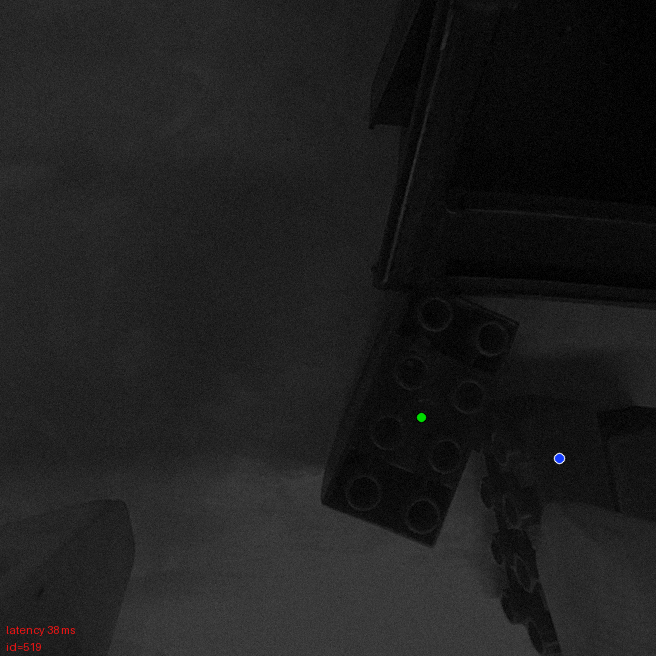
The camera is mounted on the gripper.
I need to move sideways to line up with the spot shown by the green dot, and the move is 2.2cm right.
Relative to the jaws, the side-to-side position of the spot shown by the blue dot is 5.4cm right.
